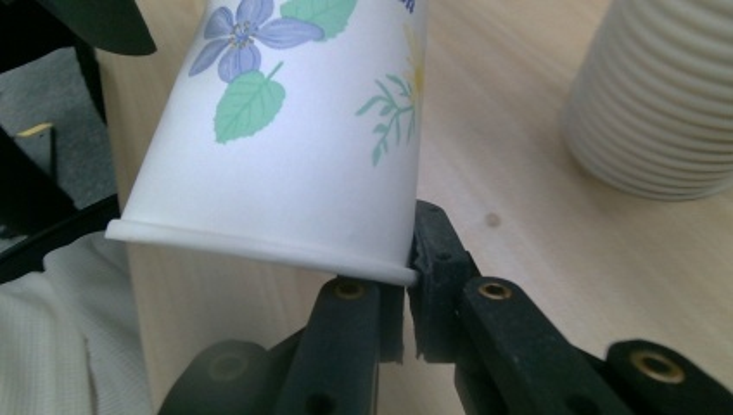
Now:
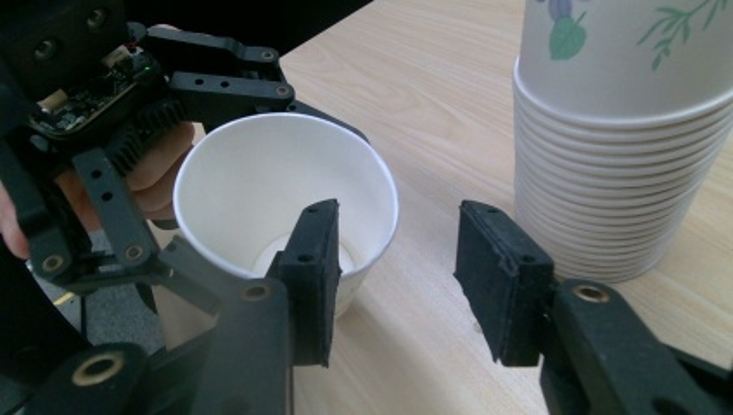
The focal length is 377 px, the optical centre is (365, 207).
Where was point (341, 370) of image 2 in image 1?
hidden
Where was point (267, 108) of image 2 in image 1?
moved
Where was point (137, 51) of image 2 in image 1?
out of view
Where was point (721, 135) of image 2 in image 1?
out of view
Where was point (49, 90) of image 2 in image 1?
out of view
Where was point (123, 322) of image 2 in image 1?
[96, 167]
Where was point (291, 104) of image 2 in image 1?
moved
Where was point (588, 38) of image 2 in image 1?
out of view
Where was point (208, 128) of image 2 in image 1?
out of view
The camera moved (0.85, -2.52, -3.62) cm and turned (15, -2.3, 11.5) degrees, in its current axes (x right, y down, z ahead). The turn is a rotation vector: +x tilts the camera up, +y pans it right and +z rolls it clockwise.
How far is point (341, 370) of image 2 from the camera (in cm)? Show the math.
Same point in image 1: hidden, so can't triangulate
Estimated depth ≈ 19.4 cm
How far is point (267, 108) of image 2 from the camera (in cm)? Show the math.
Same point in image 1: it moved, so can't triangulate
Estimated depth ≈ 15.0 cm
